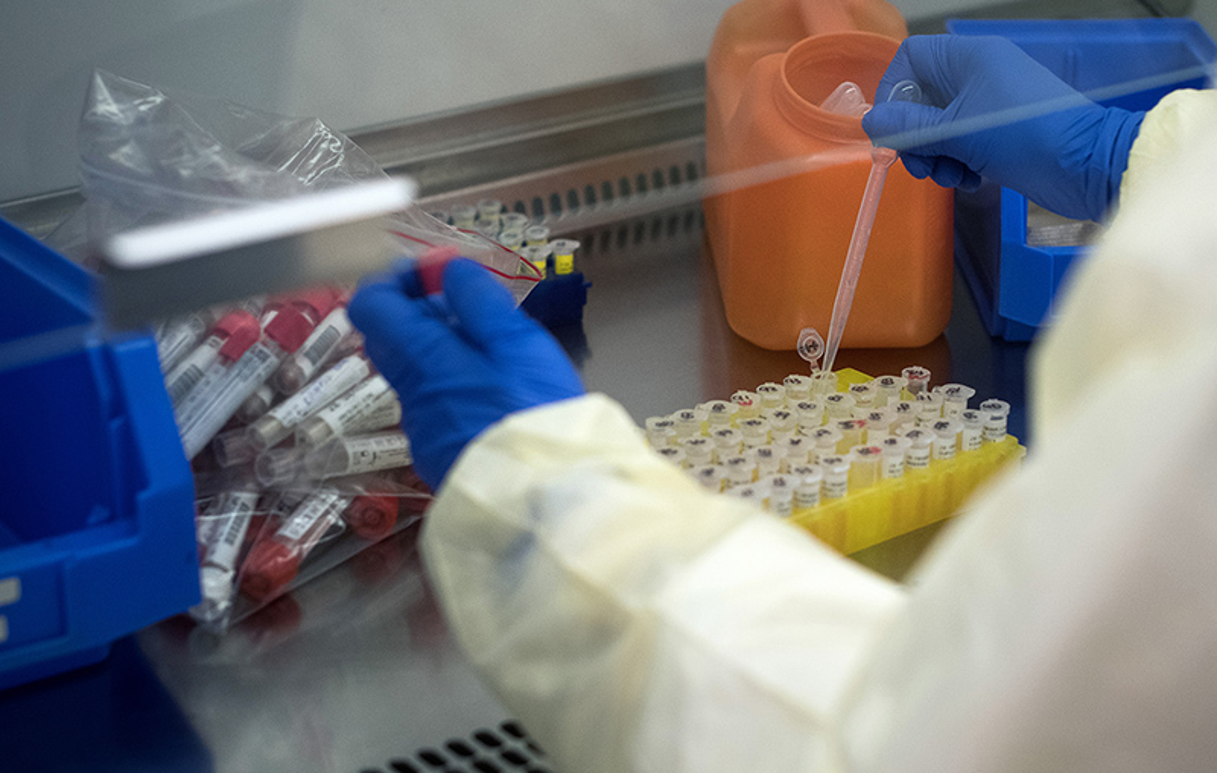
### I'd like to know the width of the test tube at pixel (222, 553).
1.8 cm

### The pipette at pixel (863, 230) length?
16.2 cm

### How wide is the tube with red cap at pixel (256, 367) from the gripper's point of view?
1.6 cm

